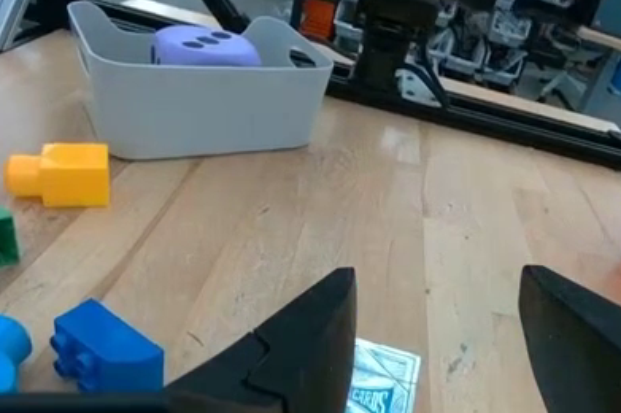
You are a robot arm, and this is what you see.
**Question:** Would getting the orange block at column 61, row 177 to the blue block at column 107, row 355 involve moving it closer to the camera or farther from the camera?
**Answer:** closer

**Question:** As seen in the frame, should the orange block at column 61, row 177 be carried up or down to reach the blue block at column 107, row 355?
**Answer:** down

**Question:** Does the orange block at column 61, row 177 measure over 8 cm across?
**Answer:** no

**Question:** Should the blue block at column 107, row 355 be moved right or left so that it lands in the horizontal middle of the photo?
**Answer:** right

